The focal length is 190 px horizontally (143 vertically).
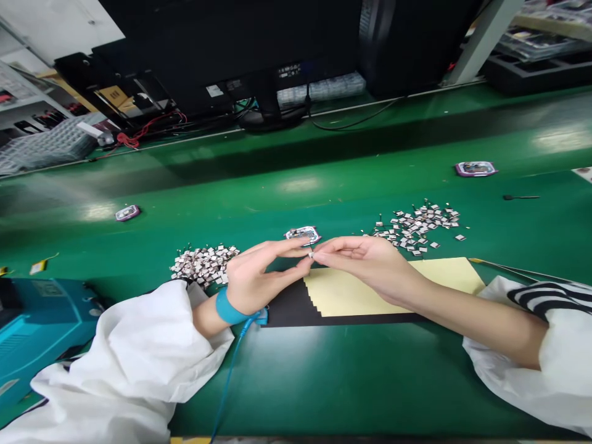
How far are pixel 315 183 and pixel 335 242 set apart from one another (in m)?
0.216

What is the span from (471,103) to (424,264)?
0.522 meters

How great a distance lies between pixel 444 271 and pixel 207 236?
13.86 inches

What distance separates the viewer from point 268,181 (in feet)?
1.363

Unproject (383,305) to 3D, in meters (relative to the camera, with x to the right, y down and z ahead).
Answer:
(0.105, 0.135, 0.234)

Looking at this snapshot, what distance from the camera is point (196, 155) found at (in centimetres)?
68.4

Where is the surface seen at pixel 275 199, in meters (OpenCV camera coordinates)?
(-0.040, -0.056, 0.364)

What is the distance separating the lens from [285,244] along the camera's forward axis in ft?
0.566

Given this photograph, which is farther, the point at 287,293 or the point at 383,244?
the point at 287,293

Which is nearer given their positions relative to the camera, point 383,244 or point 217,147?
point 383,244

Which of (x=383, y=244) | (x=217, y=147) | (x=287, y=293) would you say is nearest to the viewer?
(x=383, y=244)

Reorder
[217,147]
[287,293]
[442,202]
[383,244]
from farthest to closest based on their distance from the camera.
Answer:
1. [217,147]
2. [442,202]
3. [287,293]
4. [383,244]

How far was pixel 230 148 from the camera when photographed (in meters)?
0.642

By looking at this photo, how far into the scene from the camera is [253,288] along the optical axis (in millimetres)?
171

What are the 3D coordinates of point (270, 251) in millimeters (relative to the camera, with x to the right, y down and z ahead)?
(-22, 35, 166)

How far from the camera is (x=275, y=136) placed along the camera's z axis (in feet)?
1.890

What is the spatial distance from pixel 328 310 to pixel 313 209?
0.199m

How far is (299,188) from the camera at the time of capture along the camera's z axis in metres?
0.377

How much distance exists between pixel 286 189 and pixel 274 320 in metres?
0.287

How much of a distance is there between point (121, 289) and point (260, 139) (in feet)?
1.943

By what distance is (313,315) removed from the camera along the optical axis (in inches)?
9.03

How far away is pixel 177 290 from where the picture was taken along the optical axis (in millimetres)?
213

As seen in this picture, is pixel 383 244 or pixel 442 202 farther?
pixel 442 202
